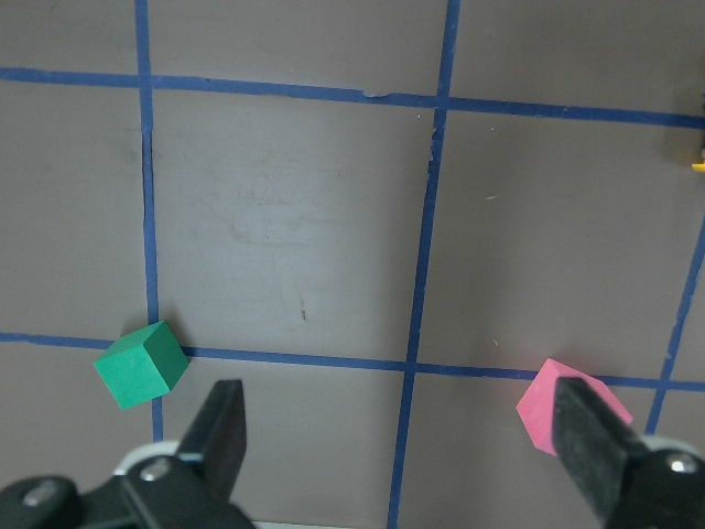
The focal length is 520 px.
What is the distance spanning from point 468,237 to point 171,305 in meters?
0.272

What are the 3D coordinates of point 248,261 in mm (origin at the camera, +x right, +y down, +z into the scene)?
(-99, -1, 454)

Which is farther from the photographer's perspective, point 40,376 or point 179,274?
point 40,376

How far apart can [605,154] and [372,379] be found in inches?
11.11

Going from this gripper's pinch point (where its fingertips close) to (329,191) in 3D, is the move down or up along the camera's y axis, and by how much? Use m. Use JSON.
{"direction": "up", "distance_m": 0.099}

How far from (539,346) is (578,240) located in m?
0.103

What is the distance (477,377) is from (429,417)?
6.1cm

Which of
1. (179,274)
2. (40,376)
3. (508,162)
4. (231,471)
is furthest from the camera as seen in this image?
(40,376)

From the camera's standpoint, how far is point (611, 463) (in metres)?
0.110

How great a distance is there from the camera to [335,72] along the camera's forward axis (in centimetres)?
40.7

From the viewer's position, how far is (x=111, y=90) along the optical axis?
413 mm

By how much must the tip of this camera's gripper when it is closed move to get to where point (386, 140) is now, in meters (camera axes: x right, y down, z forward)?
(0.009, -0.139, 0.263)

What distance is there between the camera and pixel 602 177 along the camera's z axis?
16.90 inches

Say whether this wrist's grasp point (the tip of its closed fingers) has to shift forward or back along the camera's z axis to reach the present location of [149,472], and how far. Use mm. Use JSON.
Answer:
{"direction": "back", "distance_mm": 63}

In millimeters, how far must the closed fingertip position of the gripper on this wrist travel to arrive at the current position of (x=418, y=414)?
357

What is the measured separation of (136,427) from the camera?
50.4cm

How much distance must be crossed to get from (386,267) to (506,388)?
0.166 meters

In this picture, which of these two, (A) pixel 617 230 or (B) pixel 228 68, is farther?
(A) pixel 617 230

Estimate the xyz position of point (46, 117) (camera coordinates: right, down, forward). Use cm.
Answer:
(-25.7, -11.9, 41.9)

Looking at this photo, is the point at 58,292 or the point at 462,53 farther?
the point at 58,292

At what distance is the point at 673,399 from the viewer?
48.8 cm

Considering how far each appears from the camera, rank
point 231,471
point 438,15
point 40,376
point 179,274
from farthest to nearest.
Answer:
point 40,376
point 179,274
point 438,15
point 231,471

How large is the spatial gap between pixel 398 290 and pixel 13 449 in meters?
0.417

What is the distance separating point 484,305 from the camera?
18.24 inches

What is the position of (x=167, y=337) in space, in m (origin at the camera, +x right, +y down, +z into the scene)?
(-0.174, 0.067, 0.464)

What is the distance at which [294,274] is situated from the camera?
1.498ft

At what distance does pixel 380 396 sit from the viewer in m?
0.491
